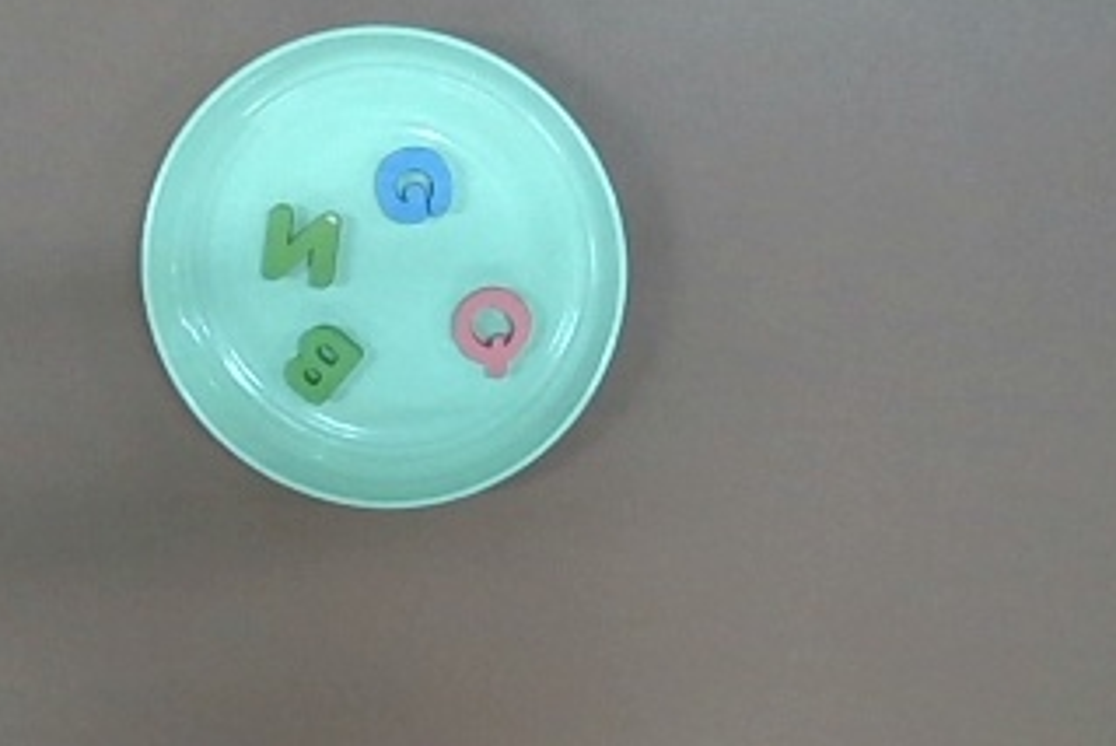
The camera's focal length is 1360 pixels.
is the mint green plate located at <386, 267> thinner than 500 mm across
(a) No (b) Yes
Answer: b
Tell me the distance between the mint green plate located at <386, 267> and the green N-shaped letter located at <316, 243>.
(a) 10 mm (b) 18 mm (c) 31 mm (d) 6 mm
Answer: c
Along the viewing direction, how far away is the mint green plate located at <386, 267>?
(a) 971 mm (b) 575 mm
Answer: b
